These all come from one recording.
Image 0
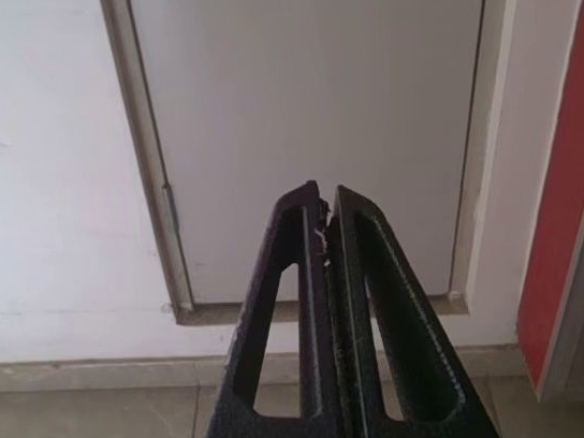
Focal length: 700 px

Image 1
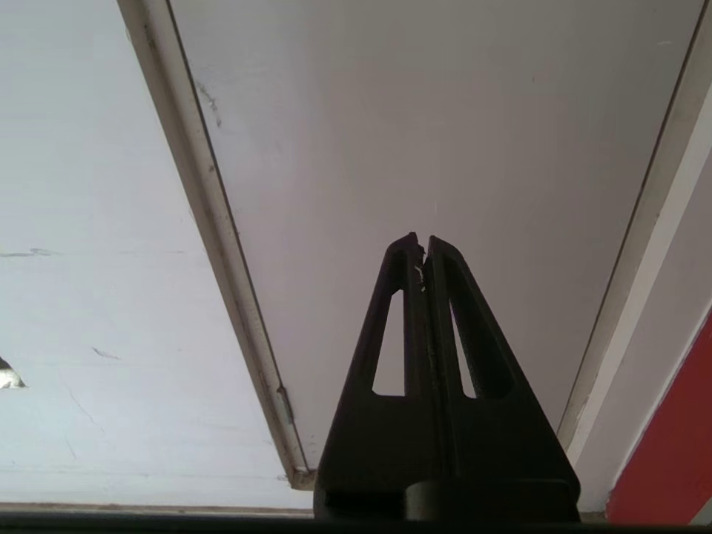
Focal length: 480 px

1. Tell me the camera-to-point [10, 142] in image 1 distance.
~21.8 inches
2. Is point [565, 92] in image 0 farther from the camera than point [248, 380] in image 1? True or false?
True
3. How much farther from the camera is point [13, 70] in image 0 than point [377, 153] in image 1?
19.3 inches
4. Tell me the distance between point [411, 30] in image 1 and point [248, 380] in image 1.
~23.1 inches
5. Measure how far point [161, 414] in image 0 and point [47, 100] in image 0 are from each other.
~27.9 inches
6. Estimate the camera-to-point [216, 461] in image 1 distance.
~39.6 inches
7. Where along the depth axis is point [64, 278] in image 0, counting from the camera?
~52.3 inches
